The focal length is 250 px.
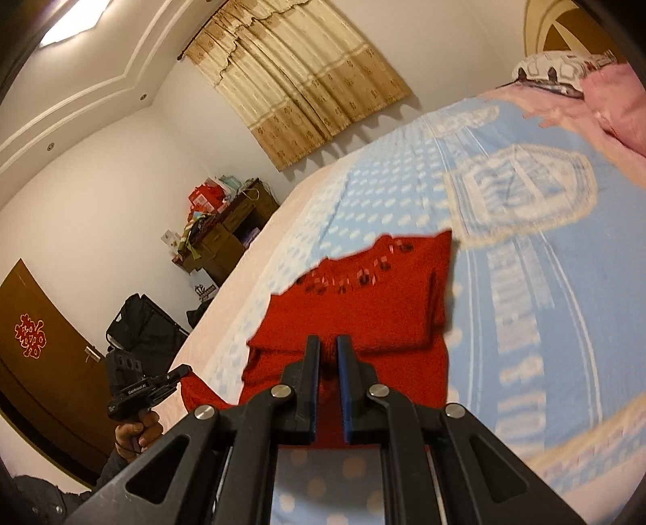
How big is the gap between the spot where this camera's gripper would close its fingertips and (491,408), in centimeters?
17.1

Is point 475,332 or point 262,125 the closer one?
point 475,332

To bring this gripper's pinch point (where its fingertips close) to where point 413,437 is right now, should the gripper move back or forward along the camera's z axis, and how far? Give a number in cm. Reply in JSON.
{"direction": "back", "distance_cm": 7.5}

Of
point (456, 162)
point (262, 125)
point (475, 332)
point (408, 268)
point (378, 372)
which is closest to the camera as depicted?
point (475, 332)

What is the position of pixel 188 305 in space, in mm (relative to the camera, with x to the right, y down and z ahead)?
(-1429, 288, 2292)

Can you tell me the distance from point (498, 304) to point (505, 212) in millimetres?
188

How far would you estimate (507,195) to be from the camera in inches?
13.44

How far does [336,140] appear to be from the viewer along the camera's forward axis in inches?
86.71

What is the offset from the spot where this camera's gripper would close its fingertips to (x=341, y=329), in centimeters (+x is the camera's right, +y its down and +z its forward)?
(2.2, 4.1, 24.1)

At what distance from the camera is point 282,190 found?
2790mm

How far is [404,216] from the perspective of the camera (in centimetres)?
50.4

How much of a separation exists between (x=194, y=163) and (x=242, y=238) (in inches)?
52.60

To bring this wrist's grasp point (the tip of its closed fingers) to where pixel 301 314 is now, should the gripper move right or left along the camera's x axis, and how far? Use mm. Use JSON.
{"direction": "left", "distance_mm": 48}

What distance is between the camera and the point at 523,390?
14.9cm

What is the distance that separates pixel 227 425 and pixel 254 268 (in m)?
0.88

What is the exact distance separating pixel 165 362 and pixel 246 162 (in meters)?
2.31

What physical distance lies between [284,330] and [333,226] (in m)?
0.37

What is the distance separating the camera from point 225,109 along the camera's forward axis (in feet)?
7.10

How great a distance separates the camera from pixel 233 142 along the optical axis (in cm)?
244.8

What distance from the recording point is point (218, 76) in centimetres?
182.1

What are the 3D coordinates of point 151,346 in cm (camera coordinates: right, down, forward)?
(-151.2, 58.8, 170.0)

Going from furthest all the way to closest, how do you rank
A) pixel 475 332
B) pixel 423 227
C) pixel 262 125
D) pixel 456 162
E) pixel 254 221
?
1. pixel 254 221
2. pixel 262 125
3. pixel 456 162
4. pixel 423 227
5. pixel 475 332

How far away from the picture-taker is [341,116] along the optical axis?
193.5 centimetres

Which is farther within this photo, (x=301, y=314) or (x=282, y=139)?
(x=282, y=139)

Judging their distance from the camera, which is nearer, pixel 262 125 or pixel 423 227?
pixel 423 227

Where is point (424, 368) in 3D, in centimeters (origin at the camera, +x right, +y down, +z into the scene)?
(10.8, 9.9, 24.5)

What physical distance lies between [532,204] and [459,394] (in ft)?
1.06
